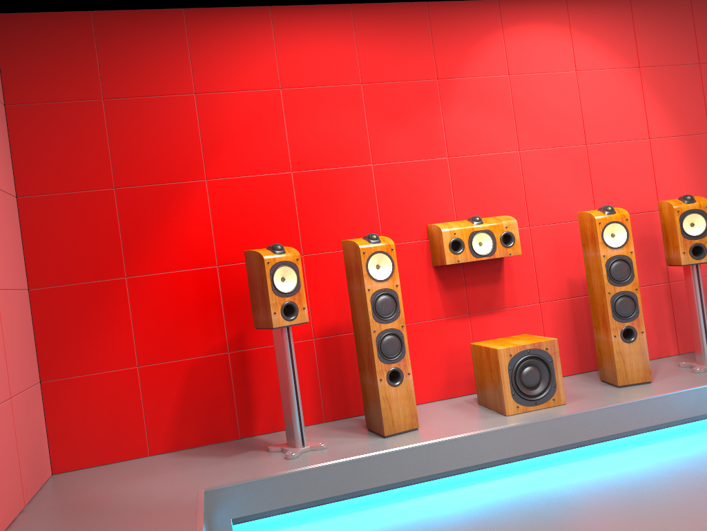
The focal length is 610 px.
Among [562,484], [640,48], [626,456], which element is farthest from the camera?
[640,48]

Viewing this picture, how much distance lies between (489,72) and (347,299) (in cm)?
175

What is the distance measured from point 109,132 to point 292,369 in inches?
65.9

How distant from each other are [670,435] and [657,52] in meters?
2.61

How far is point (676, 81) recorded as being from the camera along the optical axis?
430 cm

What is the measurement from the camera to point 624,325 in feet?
11.6

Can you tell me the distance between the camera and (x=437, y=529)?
2.56 meters

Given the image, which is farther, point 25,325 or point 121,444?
point 121,444

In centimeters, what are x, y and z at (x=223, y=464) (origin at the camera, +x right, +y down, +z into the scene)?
(-65, 99, 306)

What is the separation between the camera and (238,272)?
3547 mm

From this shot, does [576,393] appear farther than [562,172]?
No

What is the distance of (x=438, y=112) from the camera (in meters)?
3.87

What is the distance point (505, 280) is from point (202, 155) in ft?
6.63

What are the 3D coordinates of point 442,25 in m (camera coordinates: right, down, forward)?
(0.57, -1.52, 3.90)

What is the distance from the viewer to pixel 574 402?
333 cm

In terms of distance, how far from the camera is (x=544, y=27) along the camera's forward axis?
4.07 metres

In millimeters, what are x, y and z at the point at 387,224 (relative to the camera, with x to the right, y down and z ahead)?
(210, -253, 3767)

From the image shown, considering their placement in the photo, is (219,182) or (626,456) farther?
(219,182)

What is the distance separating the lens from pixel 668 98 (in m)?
4.28

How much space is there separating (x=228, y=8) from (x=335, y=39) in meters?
0.65

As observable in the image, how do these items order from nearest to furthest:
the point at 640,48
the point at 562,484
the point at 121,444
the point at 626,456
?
the point at 562,484 < the point at 626,456 < the point at 121,444 < the point at 640,48

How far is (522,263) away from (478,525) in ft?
6.17

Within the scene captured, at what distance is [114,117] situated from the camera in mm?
3423
